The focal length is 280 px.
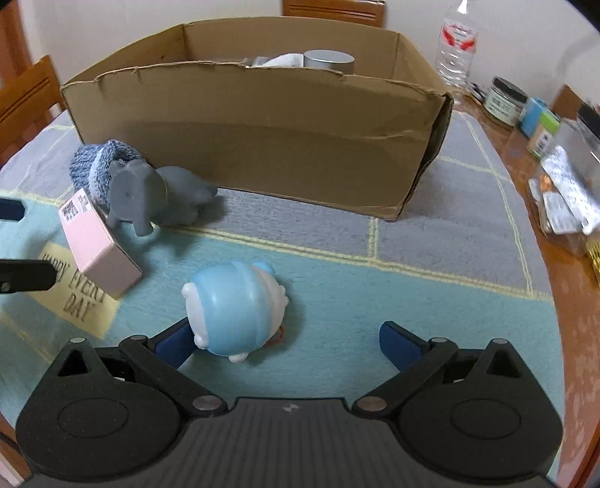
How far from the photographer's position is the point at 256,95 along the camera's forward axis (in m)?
0.137

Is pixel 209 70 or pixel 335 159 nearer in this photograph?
pixel 209 70

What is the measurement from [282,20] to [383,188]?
0.855ft

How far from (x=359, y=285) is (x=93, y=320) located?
0.177m

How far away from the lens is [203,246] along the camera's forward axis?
0.603 ft

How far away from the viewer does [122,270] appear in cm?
14.9

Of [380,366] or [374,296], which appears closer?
[380,366]

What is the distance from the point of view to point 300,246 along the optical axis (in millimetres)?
185

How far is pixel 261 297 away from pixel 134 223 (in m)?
0.093

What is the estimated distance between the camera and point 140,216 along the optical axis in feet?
0.466

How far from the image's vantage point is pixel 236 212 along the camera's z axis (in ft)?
0.660

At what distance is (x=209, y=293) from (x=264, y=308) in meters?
0.024

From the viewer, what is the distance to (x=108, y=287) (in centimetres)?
14.8

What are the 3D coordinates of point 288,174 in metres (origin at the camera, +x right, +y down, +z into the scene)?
(-0.001, -0.057, 0.187)

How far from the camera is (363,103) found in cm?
12.8

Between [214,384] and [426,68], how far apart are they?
0.244 metres

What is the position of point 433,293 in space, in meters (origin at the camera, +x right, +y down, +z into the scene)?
(0.094, 0.024, 0.166)

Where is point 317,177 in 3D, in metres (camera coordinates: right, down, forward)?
(0.018, -0.054, 0.184)

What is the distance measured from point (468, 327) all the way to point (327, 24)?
34.1cm

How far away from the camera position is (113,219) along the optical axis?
5.82 inches

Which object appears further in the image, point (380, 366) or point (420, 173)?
point (420, 173)
